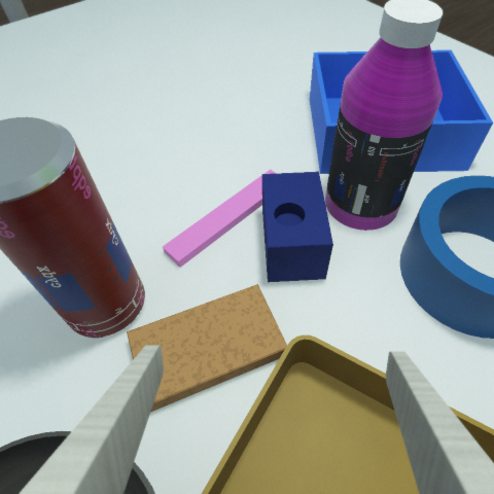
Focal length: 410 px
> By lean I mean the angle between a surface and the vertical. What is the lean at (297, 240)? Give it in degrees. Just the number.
88
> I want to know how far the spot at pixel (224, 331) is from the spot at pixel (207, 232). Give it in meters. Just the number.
0.09
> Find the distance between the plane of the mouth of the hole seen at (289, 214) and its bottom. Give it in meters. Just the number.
0.01
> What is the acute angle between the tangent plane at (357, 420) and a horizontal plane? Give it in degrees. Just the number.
0
